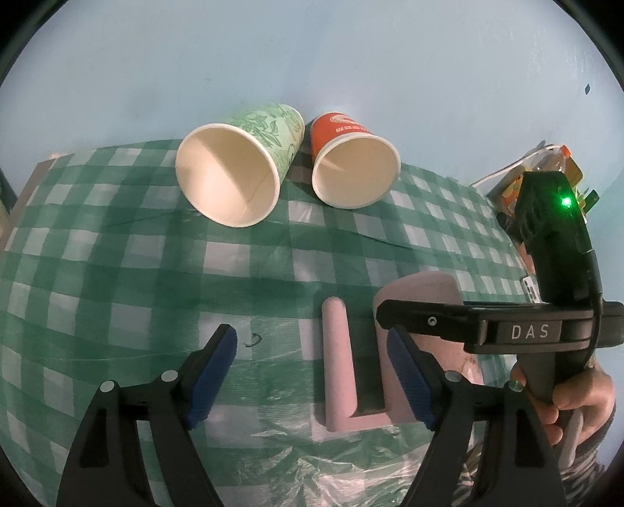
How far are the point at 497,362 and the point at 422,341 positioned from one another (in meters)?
0.204

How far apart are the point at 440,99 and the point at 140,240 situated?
1.283ft

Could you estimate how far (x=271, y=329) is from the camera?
0.526 feet

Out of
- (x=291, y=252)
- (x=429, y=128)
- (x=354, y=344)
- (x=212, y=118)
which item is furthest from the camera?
(x=429, y=128)

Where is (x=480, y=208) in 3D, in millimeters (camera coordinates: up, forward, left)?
(115, 404, -359)

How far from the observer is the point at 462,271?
0.271 m

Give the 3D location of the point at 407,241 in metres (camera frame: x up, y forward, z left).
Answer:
(0.025, 0.259, -0.111)

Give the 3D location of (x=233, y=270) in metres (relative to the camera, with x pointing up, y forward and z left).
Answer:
(-0.006, 0.173, 0.057)

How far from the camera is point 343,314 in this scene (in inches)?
6.75

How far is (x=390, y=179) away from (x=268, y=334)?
0.189 m

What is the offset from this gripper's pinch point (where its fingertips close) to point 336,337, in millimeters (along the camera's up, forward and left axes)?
(-17, 28, -18)

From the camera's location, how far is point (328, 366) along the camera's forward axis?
5.91 inches

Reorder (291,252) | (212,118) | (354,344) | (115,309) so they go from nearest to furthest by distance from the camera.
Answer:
1. (115,309)
2. (354,344)
3. (291,252)
4. (212,118)

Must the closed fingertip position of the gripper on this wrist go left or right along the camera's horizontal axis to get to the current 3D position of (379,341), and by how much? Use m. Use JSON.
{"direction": "right", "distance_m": 0.053}

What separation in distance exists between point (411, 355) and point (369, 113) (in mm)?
294

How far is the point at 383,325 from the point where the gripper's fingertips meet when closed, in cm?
4.6

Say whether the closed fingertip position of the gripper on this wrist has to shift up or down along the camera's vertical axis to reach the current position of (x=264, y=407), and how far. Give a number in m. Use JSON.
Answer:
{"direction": "down", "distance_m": 0.058}

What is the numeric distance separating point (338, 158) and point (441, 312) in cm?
22.0

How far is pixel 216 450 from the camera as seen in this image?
0.348 feet

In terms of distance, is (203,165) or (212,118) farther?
(212,118)

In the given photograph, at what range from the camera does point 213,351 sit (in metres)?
0.088

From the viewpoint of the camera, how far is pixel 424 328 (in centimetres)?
11.6

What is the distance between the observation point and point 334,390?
0.138m

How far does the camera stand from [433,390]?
6.3 centimetres

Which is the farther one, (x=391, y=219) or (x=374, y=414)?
(x=391, y=219)

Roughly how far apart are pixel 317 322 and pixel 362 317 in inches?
1.59

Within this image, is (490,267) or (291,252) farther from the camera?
(490,267)
